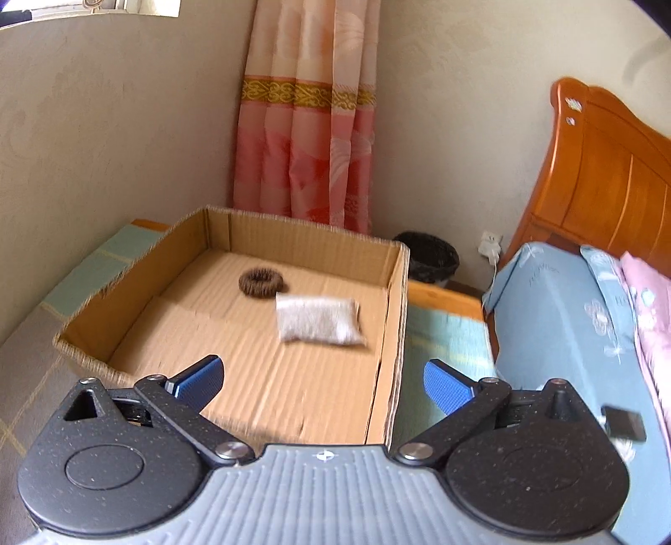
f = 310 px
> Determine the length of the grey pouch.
I'd put the grey pouch at 7.9 cm.
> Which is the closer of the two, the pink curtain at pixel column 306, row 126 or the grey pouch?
The grey pouch is closer to the camera.
